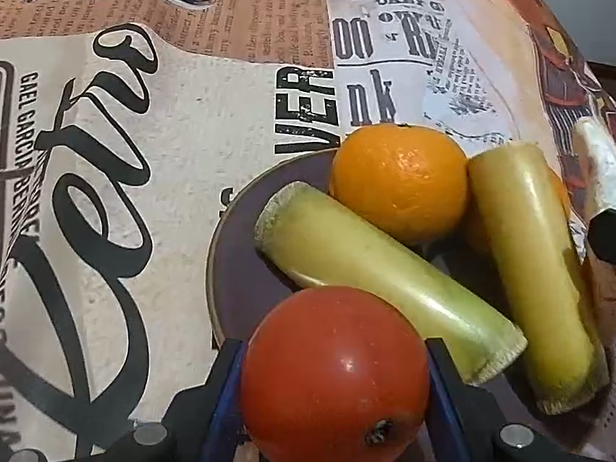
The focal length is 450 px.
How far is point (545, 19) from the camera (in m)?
0.423
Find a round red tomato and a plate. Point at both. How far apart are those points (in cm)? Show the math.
Round red tomato: pixel (333, 392), depth ≈ 8.7 cm
Plate: pixel (245, 284), depth ≈ 17.4 cm
Gap across the image ≈ 3.8 cm
Depth gap = 17.4 − 8.7 = 8.7 cm
Straight-line distance = √(gap across the image² + depth gap²) = √(3.8² + 8.7²) = 9.5 cm
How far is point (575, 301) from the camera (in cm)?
15.3
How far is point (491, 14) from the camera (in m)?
0.372
